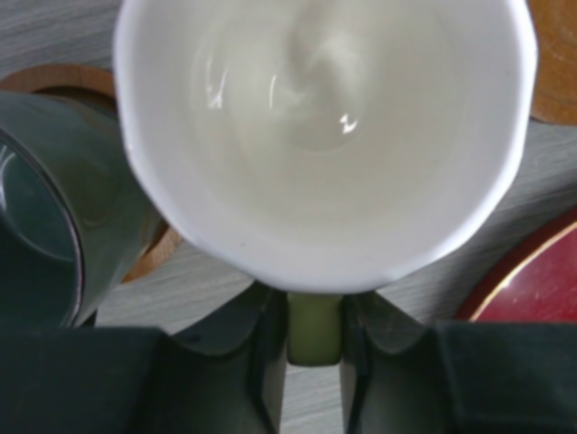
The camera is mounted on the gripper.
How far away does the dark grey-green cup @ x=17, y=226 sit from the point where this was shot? Roughly 7.8 inches.
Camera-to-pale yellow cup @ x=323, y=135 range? Roughly 4.5 inches.
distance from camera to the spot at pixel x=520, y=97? Roughly 2.9 inches.
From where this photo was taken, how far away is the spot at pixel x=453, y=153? Roughly 3.3 inches.
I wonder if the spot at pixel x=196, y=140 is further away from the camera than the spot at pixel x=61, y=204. No.
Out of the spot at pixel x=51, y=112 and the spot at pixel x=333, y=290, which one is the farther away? The spot at pixel x=51, y=112.
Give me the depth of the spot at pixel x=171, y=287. Roughly 8.8 inches.
